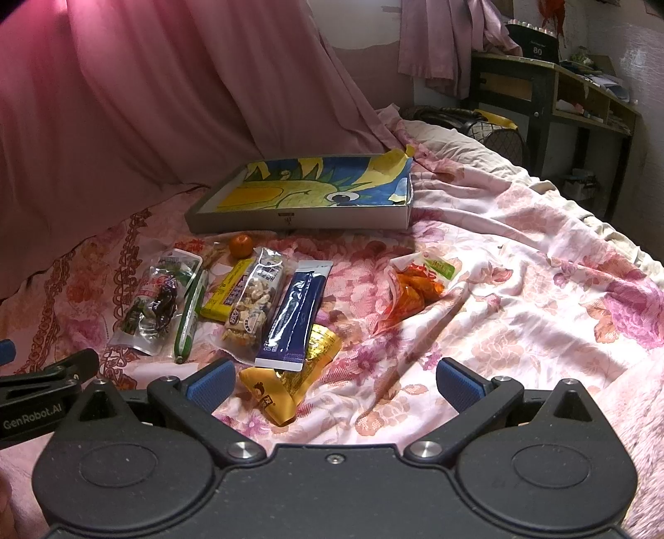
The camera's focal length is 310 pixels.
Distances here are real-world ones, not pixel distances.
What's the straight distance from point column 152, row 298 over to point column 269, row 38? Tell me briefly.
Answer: Estimated: 65.7 centimeters.
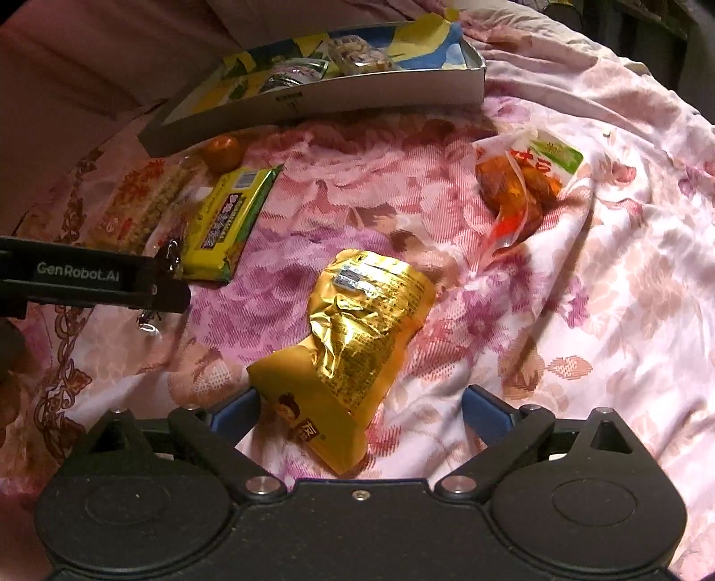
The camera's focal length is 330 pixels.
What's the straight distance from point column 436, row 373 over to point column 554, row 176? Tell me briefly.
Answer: Estimated: 16.8 centimeters.
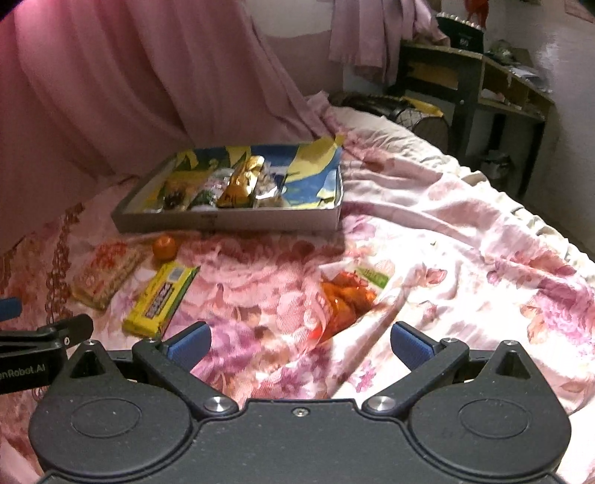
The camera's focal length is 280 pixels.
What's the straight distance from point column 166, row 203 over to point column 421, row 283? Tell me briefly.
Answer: Estimated: 39.1 centimeters.
